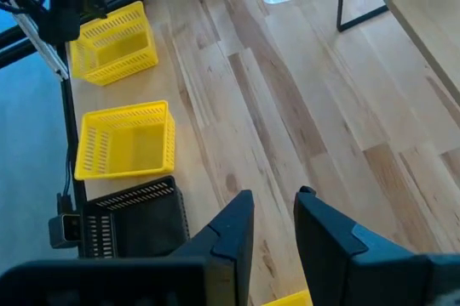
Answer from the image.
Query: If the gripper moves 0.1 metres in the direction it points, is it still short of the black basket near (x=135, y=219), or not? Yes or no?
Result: yes
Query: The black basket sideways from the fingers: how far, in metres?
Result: 0.192 metres to the left
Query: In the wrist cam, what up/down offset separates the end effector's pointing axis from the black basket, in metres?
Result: 0.197 metres down
